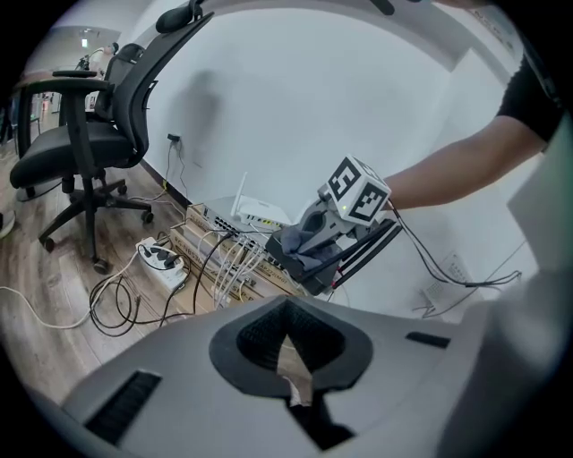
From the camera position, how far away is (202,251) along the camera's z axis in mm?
394

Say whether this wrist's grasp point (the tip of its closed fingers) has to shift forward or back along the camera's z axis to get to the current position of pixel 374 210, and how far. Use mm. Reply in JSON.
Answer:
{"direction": "forward", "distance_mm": 68}

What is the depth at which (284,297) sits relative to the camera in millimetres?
102

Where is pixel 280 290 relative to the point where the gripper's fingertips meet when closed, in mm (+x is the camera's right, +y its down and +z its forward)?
(-25, 127, 267)

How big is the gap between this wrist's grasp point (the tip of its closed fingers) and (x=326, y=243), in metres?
0.146

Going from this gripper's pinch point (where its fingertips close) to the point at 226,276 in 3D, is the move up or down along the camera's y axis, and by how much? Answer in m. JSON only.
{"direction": "down", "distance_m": 0.090}

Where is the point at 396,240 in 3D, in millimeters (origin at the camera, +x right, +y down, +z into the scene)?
(423, 43, 437)

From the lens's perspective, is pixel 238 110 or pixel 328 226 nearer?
pixel 328 226

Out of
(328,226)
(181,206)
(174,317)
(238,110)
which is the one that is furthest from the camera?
(181,206)

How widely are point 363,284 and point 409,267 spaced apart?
0.218 m

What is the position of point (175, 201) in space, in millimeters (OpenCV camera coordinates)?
(-781, -193, 782)

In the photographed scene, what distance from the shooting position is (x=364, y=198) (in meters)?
0.160

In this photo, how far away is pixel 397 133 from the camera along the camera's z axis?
0.331 meters

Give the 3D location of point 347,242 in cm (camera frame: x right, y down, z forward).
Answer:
(25.3, 5.7, 52.7)

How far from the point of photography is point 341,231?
206 millimetres

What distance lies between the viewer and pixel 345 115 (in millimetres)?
371

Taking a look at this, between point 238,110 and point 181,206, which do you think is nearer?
point 238,110

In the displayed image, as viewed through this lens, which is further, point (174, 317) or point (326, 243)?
point (174, 317)

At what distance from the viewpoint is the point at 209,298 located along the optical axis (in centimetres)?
40.2

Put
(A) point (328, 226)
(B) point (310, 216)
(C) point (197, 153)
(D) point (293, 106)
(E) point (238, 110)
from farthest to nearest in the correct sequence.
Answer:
1. (C) point (197, 153)
2. (E) point (238, 110)
3. (D) point (293, 106)
4. (B) point (310, 216)
5. (A) point (328, 226)

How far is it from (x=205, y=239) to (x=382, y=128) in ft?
2.298

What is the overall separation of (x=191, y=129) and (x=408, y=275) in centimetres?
132.4

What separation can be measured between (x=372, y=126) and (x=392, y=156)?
0.127 metres

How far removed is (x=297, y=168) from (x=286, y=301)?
1.650 ft

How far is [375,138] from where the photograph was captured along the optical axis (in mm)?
369

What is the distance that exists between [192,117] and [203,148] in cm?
22.5

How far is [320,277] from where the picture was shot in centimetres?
26.4
